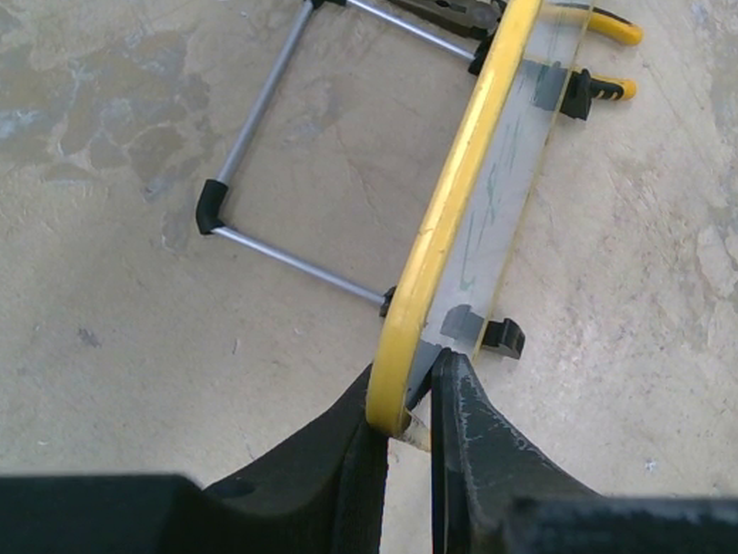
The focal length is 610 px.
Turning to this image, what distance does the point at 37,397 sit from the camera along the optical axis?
0.284 metres

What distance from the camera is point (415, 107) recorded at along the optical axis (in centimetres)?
33.7

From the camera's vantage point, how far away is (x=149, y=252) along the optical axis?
302 mm

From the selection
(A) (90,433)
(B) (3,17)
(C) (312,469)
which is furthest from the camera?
(B) (3,17)

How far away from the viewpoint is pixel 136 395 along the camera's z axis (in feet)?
0.951

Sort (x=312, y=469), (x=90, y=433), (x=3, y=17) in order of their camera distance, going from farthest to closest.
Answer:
(x=3, y=17) > (x=90, y=433) > (x=312, y=469)

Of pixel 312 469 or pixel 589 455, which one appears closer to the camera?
pixel 312 469

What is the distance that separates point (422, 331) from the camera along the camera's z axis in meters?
0.096

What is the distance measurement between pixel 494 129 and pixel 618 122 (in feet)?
0.971

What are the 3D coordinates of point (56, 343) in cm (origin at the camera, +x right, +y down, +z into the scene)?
(-13.6, 2.9, 29.0)

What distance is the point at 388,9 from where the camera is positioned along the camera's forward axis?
34.5 cm

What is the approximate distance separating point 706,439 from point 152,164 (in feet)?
1.085

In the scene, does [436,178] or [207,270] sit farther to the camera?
[436,178]

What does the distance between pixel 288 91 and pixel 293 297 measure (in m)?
0.110

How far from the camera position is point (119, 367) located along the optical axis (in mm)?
291

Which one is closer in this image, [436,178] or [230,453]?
[230,453]

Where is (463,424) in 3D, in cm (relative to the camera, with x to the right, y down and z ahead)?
(1.6, 2.5, 10.2)

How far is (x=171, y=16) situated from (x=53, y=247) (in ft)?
0.429

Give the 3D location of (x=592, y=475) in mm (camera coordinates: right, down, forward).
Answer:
(119, 105, 312)

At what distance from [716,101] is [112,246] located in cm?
36.6

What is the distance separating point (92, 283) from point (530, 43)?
247mm

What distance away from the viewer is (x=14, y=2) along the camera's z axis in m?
0.316

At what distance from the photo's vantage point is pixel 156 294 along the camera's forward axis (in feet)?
0.982
